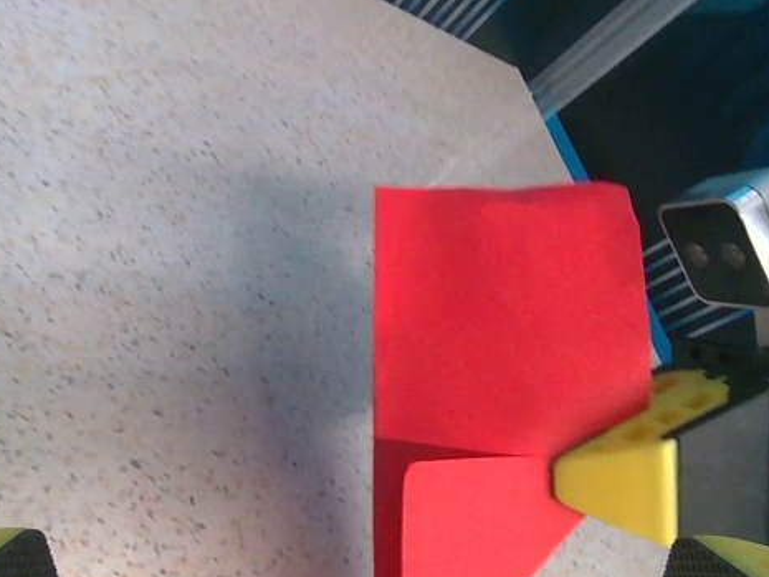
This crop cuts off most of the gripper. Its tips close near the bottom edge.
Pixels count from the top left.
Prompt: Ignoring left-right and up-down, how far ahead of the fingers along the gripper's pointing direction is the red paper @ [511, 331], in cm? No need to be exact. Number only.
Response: 13

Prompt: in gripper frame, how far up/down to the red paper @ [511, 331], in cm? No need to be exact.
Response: down: 3

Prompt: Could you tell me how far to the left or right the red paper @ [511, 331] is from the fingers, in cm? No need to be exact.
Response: right: 5

